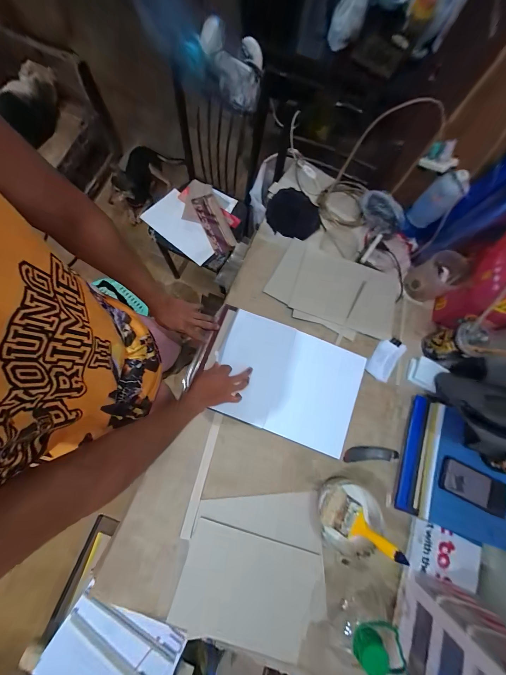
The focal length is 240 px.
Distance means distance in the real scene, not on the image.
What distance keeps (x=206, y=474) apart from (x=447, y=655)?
584 mm

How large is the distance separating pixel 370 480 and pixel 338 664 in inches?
15.11

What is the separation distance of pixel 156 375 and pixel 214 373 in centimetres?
13.5

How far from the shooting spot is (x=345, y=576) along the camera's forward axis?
557mm

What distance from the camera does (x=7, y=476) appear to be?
0.713 feet

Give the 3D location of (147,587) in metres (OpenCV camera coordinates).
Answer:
(-0.235, 0.555, 0.529)

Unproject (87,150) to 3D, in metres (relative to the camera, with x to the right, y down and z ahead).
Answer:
(-1.031, -1.163, 1.480)

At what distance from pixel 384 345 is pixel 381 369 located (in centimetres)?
6.9

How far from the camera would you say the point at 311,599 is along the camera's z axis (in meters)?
0.522

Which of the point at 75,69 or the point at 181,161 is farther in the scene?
the point at 181,161

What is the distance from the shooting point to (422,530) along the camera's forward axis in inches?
23.76

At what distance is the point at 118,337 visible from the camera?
15.36 inches

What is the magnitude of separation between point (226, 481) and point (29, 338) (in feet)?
1.683

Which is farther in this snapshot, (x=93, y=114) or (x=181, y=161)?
(x=181, y=161)

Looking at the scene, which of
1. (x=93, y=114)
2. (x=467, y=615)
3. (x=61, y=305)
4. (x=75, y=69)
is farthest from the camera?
(x=93, y=114)

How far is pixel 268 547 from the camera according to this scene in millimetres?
549

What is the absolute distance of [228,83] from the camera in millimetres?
712

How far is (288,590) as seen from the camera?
0.528 m

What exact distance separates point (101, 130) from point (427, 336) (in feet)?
6.602

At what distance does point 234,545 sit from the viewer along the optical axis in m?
0.547

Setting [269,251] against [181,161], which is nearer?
[269,251]

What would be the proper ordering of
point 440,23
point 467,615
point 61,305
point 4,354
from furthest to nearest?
point 440,23 → point 467,615 → point 61,305 → point 4,354

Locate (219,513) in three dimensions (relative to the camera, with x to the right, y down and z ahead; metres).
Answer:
(-0.082, 0.434, 0.586)
